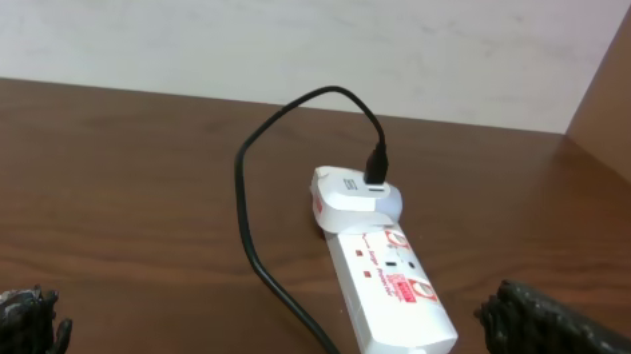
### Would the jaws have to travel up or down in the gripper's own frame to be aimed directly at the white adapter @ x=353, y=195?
down

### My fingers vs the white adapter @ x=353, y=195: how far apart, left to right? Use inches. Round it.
right: 3 in

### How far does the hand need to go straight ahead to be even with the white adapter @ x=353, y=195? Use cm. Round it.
about 23 cm

